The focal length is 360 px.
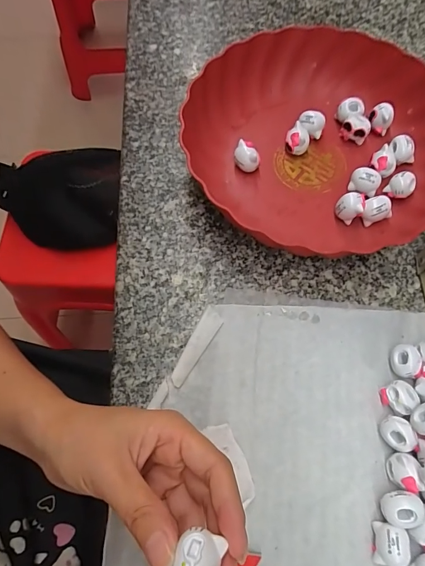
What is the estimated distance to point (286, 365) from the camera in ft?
0.911

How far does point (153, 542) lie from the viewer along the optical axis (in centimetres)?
14.6

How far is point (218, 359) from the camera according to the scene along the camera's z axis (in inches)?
11.05

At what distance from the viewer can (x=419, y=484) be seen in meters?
0.225

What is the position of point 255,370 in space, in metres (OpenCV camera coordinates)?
(0.033, 0.069, 0.275)

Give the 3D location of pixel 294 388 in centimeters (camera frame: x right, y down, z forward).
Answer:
(6.3, 8.2, 27.0)

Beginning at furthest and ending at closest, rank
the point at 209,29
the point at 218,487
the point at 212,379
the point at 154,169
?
the point at 209,29 → the point at 154,169 → the point at 212,379 → the point at 218,487

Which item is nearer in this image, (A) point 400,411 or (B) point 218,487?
(B) point 218,487

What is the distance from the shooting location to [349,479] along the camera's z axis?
243 millimetres

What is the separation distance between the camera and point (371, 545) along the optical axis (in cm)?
22.3

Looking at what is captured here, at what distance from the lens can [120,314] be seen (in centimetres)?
30.0

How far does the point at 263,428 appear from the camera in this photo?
0.256m

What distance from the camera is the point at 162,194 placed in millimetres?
355

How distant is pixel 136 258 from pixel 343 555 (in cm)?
27.4

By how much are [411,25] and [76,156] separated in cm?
47.8

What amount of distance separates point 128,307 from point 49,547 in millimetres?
202

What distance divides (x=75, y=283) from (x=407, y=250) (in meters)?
0.493

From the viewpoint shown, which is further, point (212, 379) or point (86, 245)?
point (86, 245)

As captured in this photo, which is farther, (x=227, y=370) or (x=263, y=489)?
(x=227, y=370)

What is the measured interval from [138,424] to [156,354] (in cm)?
10.4

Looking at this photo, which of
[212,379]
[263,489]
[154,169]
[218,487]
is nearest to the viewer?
[218,487]

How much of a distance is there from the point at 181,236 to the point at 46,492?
0.251m

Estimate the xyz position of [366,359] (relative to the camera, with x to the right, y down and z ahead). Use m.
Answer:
(0.121, 0.061, 0.278)
